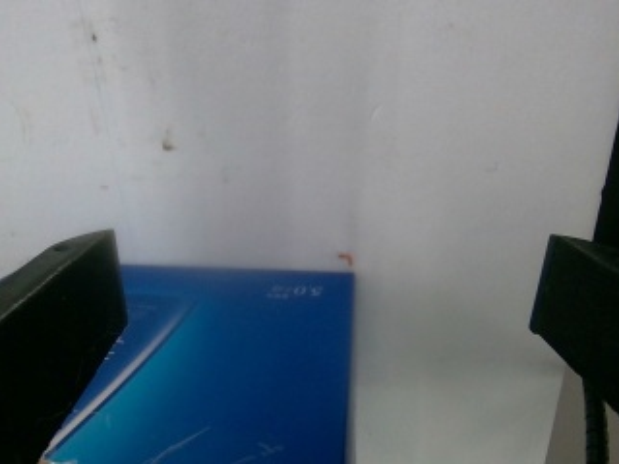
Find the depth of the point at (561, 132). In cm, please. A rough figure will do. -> Approx. 24 cm.
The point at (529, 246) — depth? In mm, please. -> Approx. 265 mm.
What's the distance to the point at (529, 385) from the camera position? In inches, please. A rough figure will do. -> Approx. 12 in.
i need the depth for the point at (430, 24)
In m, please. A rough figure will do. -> Approx. 0.23 m.
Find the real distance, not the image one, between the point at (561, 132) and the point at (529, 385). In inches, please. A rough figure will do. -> Approx. 7 in.
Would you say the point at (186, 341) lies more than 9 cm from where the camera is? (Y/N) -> Y.
